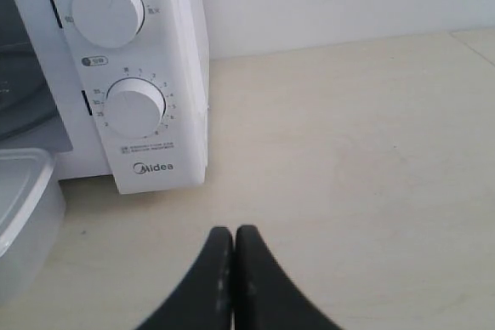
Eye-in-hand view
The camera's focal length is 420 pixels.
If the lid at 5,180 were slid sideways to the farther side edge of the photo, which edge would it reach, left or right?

right

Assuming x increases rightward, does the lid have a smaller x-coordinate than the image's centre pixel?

yes

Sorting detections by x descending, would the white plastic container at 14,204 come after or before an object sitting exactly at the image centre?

after

